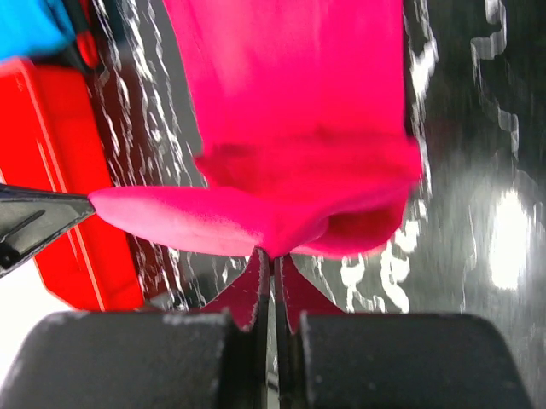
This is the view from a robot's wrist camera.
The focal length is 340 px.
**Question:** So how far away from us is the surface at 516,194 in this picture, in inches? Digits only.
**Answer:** 8.5

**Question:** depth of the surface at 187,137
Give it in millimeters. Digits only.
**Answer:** 392

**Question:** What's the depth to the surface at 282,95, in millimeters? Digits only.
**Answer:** 289

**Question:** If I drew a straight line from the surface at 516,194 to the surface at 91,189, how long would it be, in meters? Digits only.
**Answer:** 0.526

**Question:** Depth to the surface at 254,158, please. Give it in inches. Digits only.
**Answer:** 12.7

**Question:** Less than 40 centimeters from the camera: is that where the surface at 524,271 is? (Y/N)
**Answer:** Y.

